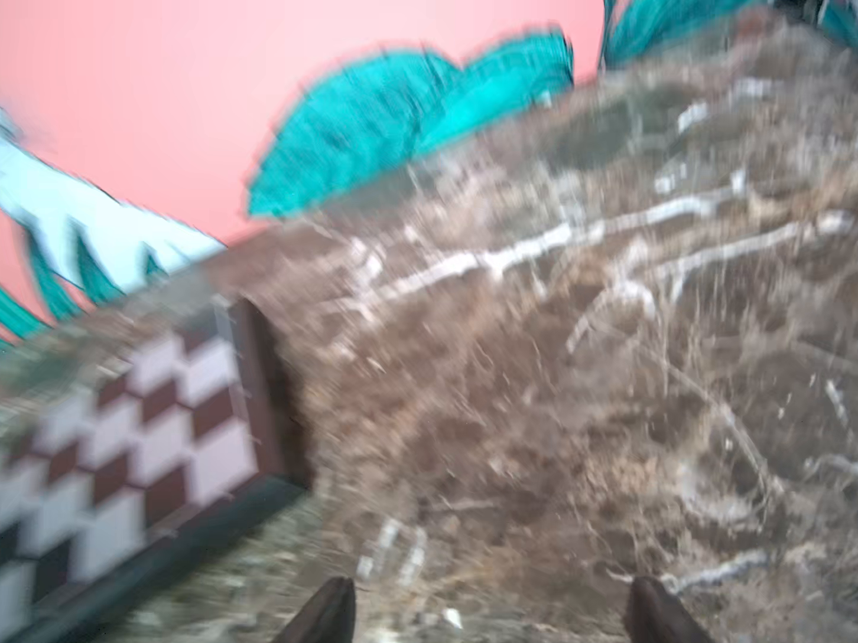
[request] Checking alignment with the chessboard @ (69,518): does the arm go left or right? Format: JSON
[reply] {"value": "left"}
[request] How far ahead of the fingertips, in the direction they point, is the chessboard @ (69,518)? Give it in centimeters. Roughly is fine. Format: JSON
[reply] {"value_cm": 9}
